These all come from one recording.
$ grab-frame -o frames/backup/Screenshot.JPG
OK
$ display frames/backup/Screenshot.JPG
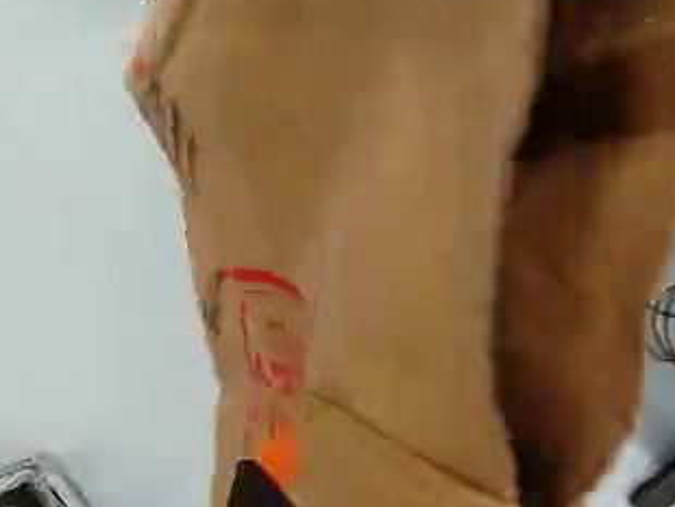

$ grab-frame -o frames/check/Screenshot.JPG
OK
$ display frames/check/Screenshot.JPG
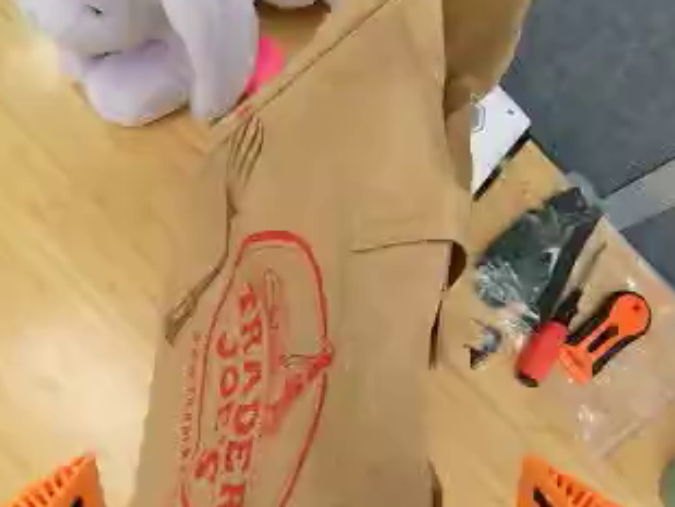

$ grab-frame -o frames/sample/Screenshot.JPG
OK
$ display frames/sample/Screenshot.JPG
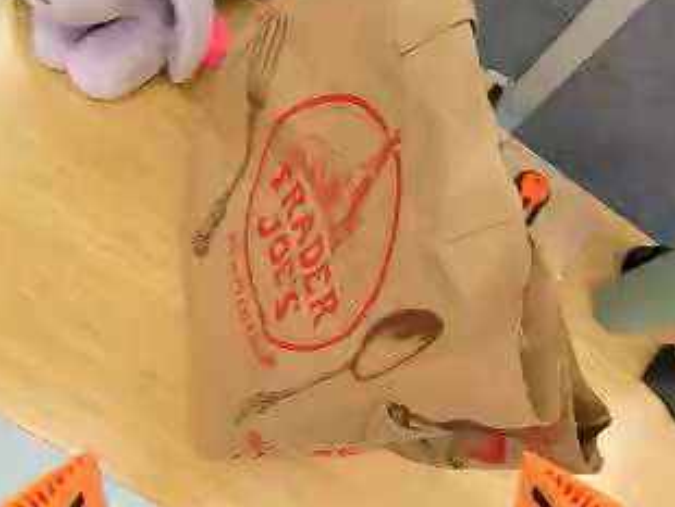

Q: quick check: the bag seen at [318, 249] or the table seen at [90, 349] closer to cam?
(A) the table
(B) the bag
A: B
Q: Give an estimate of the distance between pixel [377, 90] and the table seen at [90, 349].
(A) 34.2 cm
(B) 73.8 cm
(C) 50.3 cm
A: A
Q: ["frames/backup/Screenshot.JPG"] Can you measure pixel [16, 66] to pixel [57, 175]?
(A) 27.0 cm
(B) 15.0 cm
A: A
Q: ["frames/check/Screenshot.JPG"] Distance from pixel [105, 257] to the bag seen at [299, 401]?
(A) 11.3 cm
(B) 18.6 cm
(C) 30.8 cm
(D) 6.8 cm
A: C
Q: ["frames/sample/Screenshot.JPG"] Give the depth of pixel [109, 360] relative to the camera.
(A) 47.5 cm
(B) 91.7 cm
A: A
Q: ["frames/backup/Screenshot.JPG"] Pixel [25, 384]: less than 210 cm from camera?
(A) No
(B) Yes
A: B
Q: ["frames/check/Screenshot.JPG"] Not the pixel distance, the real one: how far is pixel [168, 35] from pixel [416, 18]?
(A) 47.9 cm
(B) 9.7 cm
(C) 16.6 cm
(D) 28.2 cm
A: D
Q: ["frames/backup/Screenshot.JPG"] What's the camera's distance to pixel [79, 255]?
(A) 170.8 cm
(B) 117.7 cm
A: B
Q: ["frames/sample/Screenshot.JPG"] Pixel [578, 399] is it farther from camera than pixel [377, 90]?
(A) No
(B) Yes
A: A
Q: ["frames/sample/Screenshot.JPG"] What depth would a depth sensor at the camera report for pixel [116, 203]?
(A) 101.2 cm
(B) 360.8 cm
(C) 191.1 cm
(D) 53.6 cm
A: D
